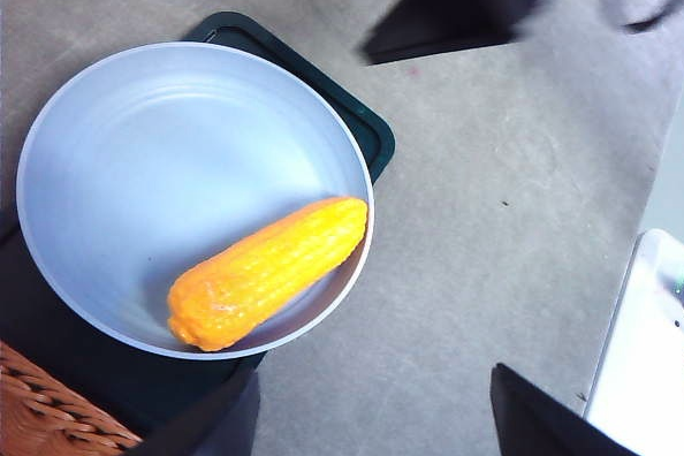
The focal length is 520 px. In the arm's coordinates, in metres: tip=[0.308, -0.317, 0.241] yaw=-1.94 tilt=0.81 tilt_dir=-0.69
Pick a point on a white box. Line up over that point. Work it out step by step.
White box: pixel (656, 347)
Where the gripper would land: (269, 439)
Offset right in the picture ≈ 0.322 m
Offset up in the picture ≈ 0.079 m
Picture right, in the arm's axes = (cos(yaw), sin(yaw)) = (cos(-1.94), sin(-1.94)) = (-0.361, -0.933)
Picture up, in the arm's axes = (-sin(yaw), cos(yaw)) = (0.933, -0.361)
Move = offset right × picture right + offset up × picture up = 0.322 × (-0.361, -0.933) + 0.079 × (0.933, -0.361) = (-0.043, -0.329) m
Target = tip + move = (0.308, -0.317) + (-0.043, -0.329) = (0.265, -0.646) m
Distance to move = √((-0.043)² + (-0.329)²) = 0.332 m
Lined up already (within 0.02 m)? 0.332 ≥ 0.02, so no
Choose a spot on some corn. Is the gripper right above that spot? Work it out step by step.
Corn: pixel (267, 273)
Where the gripper would land: (269, 439)
Offset right in the picture ≈ -0.015 m
Offset up in the picture ≈ 0.080 m
Picture right, in the arm's axes = (cos(yaw), sin(yaw)) = (cos(-1.94), sin(-1.94)) = (-0.361, -0.933)
Picture up, in the arm's axes = (-sin(yaw), cos(yaw)) = (0.933, -0.361)
Move = offset right × picture right + offset up × picture up = -0.015 × (-0.361, -0.933) + 0.080 × (0.933, -0.361) = (0.080, -0.015) m
Target = tip + move = (0.308, -0.317) + (0.080, -0.015) = (0.388, -0.332) m
Distance to move = √(0.080² + (-0.015)²) = 0.081 m
Lined up (within 0.02 m)? 0.081 ≥ 0.02, so no
